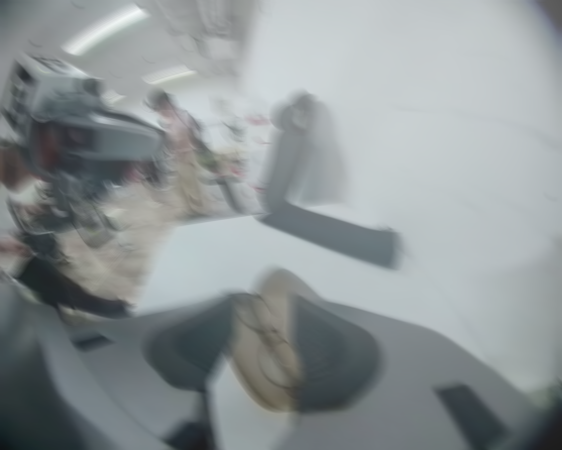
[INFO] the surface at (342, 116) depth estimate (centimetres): 43.0
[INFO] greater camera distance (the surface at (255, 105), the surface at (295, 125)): surface at (255, 105)
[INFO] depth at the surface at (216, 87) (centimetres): 340.6
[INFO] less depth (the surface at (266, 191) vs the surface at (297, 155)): surface at (297, 155)
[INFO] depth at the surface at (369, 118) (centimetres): 33.2
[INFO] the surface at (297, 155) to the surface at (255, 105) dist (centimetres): 105.3
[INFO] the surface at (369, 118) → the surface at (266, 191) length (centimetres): 65.1
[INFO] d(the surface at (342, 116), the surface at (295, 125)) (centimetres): 18.5
